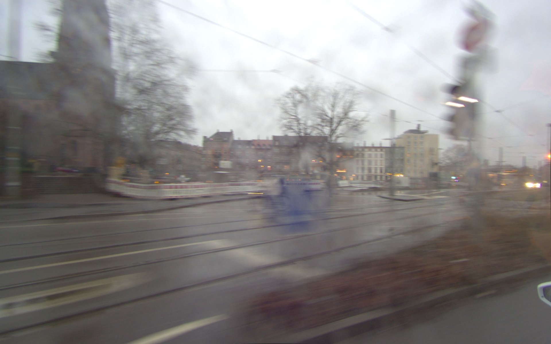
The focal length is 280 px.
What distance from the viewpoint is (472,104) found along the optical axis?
17.9 feet

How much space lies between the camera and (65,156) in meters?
76.5

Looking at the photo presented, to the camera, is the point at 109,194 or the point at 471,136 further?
the point at 109,194

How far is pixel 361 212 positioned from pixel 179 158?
19528 mm

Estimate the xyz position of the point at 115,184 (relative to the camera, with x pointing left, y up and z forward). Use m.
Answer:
(12.62, -0.81, 21.99)

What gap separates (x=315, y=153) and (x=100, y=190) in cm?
2435

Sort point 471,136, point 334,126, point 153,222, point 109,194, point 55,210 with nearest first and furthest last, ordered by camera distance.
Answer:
point 471,136 → point 55,210 → point 153,222 → point 109,194 → point 334,126

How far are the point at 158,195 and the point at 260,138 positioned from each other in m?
12.2

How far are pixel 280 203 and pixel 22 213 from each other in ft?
37.6

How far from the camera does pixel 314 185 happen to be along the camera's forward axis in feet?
9.38

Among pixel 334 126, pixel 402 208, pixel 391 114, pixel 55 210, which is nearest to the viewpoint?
pixel 402 208

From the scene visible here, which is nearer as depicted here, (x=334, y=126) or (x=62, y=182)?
(x=62, y=182)

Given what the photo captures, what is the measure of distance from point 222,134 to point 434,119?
831 inches

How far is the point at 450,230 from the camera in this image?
20.6 ft

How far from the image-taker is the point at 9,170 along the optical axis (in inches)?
650

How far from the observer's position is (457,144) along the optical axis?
5620 mm

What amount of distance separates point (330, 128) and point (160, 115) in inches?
1383

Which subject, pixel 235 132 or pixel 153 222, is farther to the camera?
pixel 235 132

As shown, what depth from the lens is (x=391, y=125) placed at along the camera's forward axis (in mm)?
24663

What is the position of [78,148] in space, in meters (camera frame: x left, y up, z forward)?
(54.40, 6.62, 77.03)

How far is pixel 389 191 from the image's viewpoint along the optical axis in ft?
80.3

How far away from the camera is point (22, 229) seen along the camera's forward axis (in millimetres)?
7093

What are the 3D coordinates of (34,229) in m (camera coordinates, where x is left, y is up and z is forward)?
(6.11, -1.35, 7.11)
